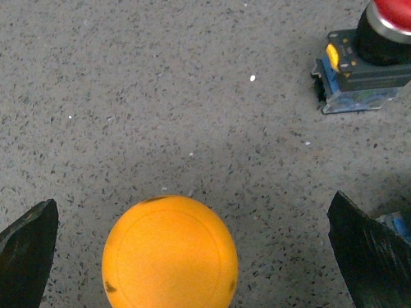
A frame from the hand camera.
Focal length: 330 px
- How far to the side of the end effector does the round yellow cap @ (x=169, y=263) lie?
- 0.006 m left
